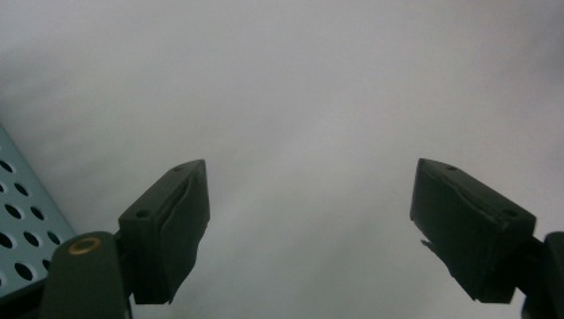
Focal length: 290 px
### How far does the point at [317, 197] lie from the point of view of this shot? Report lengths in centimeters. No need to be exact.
Somewhere near 19 cm.

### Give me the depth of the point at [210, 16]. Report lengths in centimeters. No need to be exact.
About 21 cm from the camera.

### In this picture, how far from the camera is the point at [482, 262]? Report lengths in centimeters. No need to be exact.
I'd say 7 cm.

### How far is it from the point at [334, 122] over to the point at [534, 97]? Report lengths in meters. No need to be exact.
Roughly 0.18 m in a straight line.

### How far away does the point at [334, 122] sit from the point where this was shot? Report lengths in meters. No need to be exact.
I'd say 0.20 m.

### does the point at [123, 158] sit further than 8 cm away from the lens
Yes.

